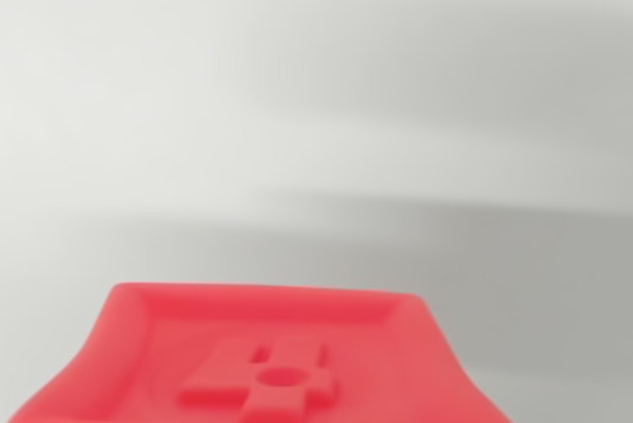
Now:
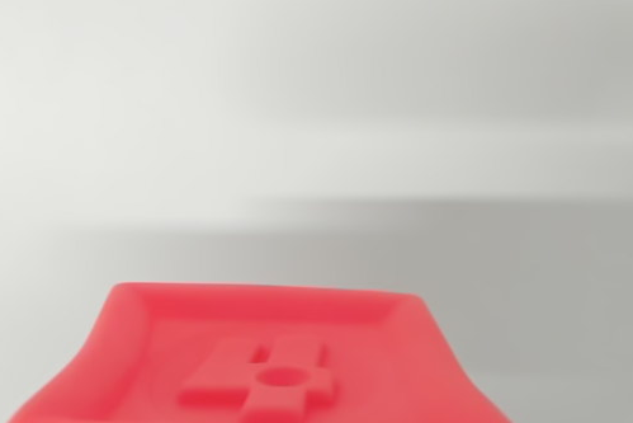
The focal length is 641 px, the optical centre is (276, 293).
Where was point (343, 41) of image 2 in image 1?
[433, 162]
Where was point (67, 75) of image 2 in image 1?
[190, 166]
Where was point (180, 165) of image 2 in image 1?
[277, 250]
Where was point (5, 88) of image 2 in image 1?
[134, 171]
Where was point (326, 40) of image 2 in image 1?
[419, 160]
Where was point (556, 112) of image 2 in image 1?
[607, 240]
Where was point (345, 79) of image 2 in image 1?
[430, 194]
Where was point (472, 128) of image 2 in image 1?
[534, 246]
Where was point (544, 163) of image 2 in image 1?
[592, 281]
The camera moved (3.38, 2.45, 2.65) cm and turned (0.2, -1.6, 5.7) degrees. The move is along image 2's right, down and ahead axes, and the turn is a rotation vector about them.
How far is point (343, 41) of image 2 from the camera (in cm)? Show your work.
Match in image 1: (433, 162)
Lens distortion: small
With the camera's turn undone = (433, 162) rotated by (-0.2, 1.6, -5.7) degrees = (438, 147)
Disparity in y = 147 − 41 = 106 px
Pixels from centre = 147 − 293 = -146 px
Depth = (focal length × move down − pixels from centre × move ahead) ÷ disparity = (641 × 2.45 − (-146) × 2.65) ÷ 106 = (1570.45 − (-386.9)) ÷ 106 = 1957.35 ÷ 106 = 18.5 cm
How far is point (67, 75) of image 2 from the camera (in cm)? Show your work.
Match in image 1: (190, 166)
Lens distortion: small
With the camera's turn undone = (190, 166) rotated by (-0.2, 1.6, -5.7) degrees = (196, 177)
Disparity in x = 196 − 67 = 129 px
Pixels from centre = 196 − 276 = -80 px
Depth = (focal length × move right − pixels from centre × move ahead) ÷ disparity = (641 × 3.38 − (-80) × 2.65) ÷ 129 = (2166.58 − (-212)) ÷ 129 = 2378.58 ÷ 129 = 18.4 cm
